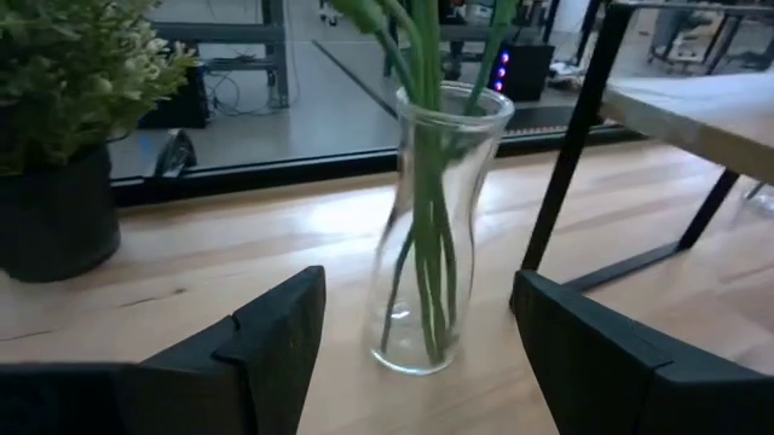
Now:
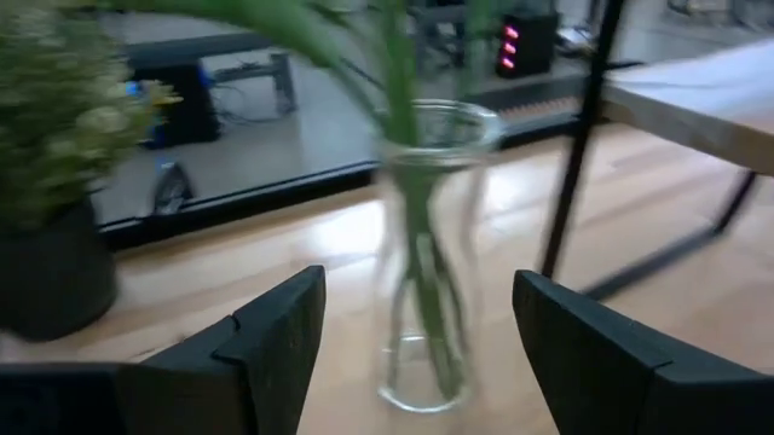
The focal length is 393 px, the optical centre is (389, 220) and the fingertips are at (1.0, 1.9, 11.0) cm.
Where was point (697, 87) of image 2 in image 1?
[678, 98]
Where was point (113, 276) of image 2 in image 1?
[116, 229]
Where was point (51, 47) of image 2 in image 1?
out of view
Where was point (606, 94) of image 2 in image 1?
[605, 97]
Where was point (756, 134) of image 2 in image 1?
[726, 135]
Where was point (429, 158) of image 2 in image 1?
[450, 122]
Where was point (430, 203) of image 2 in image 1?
[442, 169]
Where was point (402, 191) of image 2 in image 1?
[417, 153]
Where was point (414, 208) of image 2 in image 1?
[426, 172]
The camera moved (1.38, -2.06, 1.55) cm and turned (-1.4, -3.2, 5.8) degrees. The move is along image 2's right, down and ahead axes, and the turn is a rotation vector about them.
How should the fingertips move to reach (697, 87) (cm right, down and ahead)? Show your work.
In image 1: (678, 98)
Lens distortion: small
Without the rotation = (678, 98) rotated by (1.4, 3.2, -5.8) degrees = (701, 50)
Parallax in y = 50 - 87 = -37 px
Pixels from centre = 50 - 220 = -170 px
Depth = (focal length × move down - pixels from centre × move ahead) / parallax = (393 × (-2.06) - (-170) × 1.55) / (-37) = (-809.58 - (-263.5)) / (-37) = -546.08 / (-37) = 14.8 cm
Right of the camera ≈ 11.8 cm
Down from the camera ≈ -5.1 cm
Offset = (right, down, depth) - fingertips = (11.8, -5.1, 14.8) - (1.0, 1.9, 11.0) = (10.8, -7.0, 3.8) cm
Between the fingers? no
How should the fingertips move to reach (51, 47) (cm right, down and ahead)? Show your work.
In image 1: out of view, so can't triangulate
Depth ≈ 17.2 cm
Right of the camera ≈ -15.0 cm
Down from the camera ≈ -7.7 cm
Offset = (right, down, depth) - fingertips = (-15.0, -7.7, 17.2) - (1.0, 1.9, 11.0) = (-16.0, -9.6, 6.2) cm
Between the fingers? no
